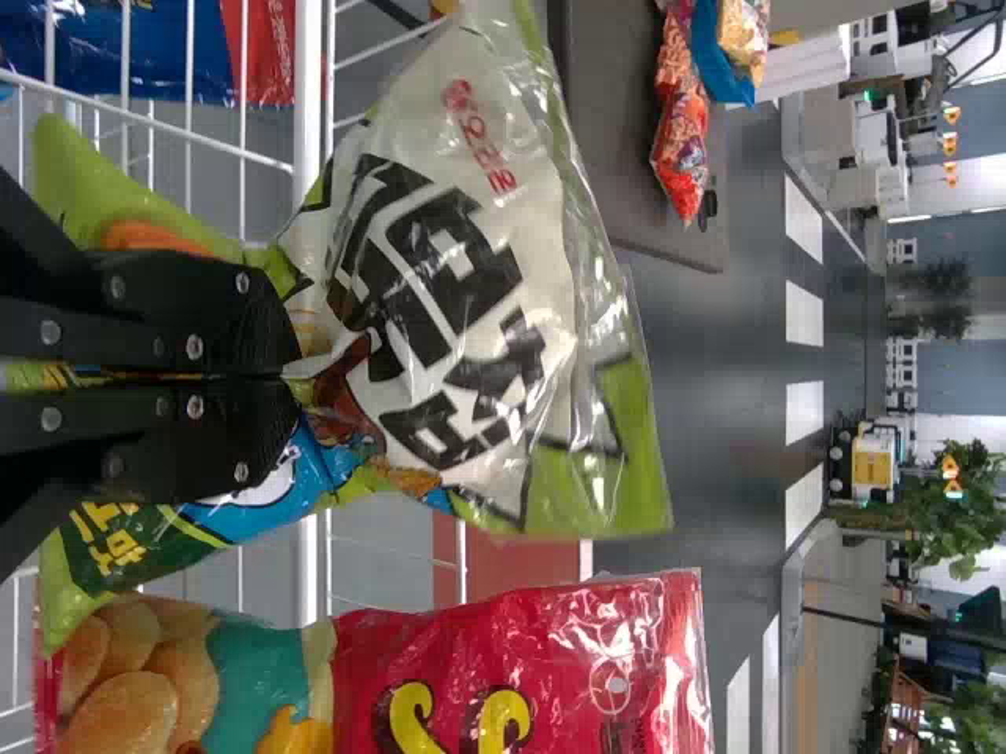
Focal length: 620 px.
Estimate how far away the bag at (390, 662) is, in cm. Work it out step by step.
Actual size: about 22.2 cm
Opposite edges: (36, 662), (704, 662)
Size in the image = 704 - 36 = 668 px
Depth = focal length * actual size / size in the image = 620 * 22.2 / 668 = 20.6 cm
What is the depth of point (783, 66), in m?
2.02
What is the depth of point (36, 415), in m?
0.10
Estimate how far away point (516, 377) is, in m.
0.17
